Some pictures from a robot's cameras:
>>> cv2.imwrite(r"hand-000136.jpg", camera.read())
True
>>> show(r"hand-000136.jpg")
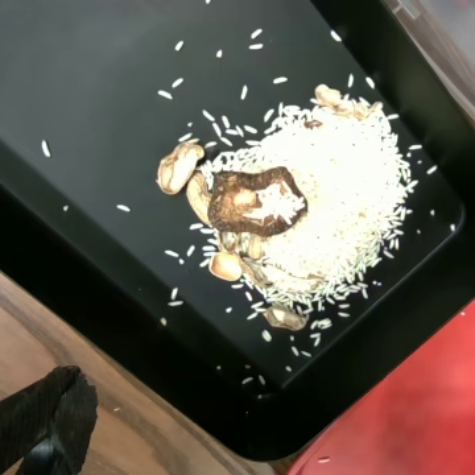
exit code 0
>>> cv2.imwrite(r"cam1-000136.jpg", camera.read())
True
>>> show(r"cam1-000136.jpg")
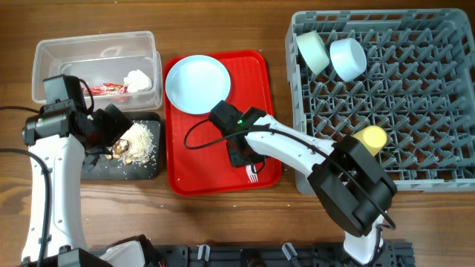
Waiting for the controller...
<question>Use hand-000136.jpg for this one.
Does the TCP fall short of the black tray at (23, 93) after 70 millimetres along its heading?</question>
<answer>Yes.</answer>
